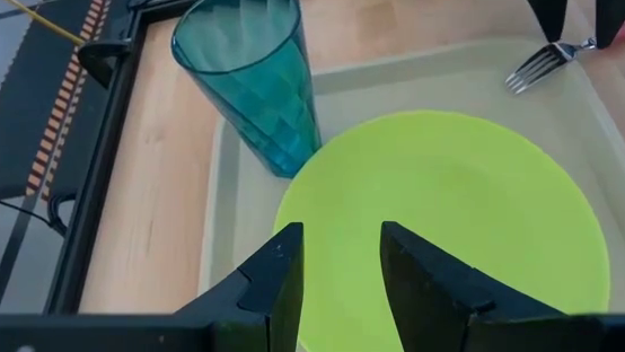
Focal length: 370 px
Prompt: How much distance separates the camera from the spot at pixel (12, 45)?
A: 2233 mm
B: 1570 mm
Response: A

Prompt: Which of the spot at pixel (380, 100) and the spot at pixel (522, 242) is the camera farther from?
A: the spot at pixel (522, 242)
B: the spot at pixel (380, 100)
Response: B

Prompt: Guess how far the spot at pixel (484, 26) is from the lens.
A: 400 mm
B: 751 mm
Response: A

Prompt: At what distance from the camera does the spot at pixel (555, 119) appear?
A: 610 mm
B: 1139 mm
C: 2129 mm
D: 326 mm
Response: D

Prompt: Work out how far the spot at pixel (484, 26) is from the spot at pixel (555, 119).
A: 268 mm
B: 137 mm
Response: B

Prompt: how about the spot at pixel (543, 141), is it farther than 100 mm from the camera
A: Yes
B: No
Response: A

